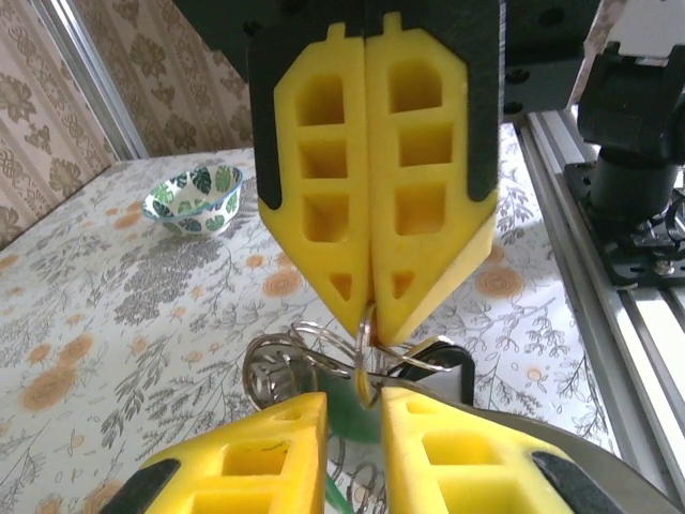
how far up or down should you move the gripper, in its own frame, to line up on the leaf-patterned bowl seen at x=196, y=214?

Shift 84 millimetres down.

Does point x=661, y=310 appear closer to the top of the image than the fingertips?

Yes.

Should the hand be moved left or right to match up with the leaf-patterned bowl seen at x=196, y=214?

Left, as far as I can tell.

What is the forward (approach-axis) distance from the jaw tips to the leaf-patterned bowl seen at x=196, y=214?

Close to 359 millimetres.

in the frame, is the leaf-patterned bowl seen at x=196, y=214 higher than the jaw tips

Yes.

